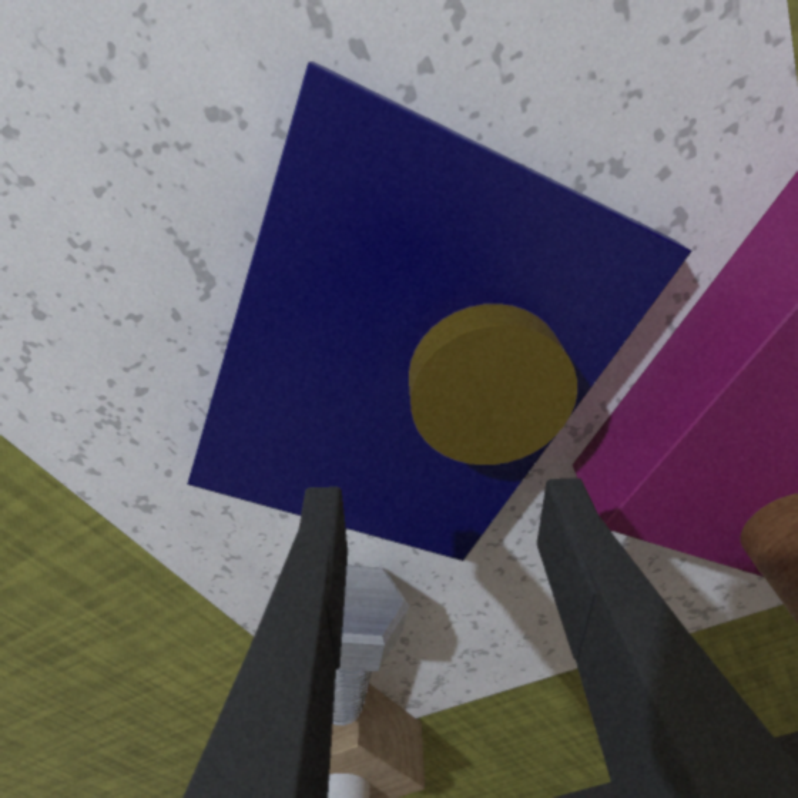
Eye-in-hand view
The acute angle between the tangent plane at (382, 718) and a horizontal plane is 90 deg.
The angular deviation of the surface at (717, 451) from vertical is 90 deg.
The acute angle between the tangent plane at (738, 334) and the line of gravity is 0 deg.
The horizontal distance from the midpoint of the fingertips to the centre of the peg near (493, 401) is 0.8 in.
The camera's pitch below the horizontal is 57 deg.
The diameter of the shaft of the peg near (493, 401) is 1.6 in.
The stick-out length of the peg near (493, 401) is 0.5 in.
